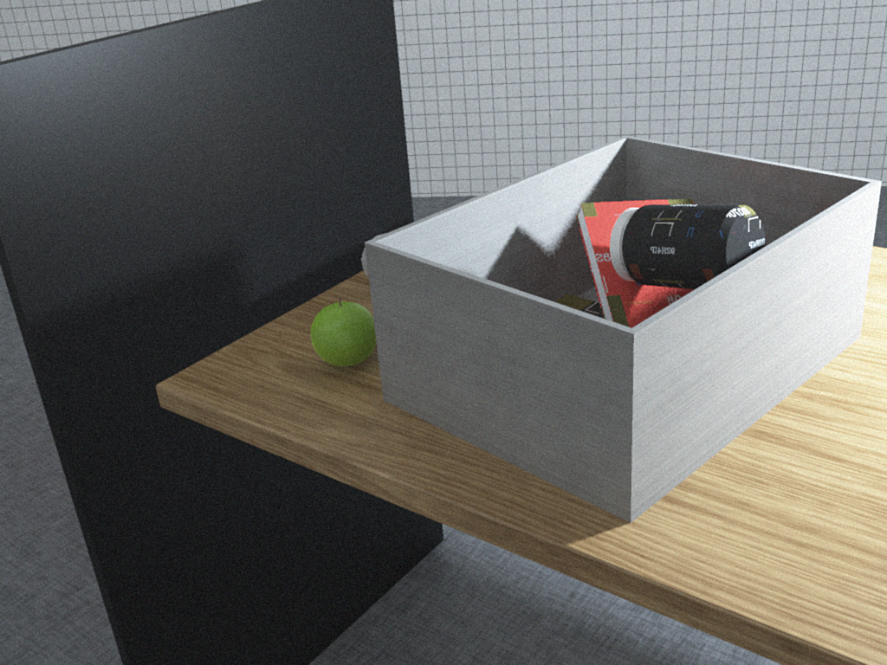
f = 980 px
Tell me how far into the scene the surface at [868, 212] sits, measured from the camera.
0.939 m.
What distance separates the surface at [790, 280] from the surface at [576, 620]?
1.091 m.
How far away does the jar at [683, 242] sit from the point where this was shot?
0.875 m.
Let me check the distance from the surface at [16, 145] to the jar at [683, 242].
0.732 m.
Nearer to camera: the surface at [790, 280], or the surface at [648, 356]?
The surface at [648, 356].
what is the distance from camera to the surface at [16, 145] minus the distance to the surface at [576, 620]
-0.699 m.
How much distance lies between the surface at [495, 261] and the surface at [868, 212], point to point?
0.367 m.
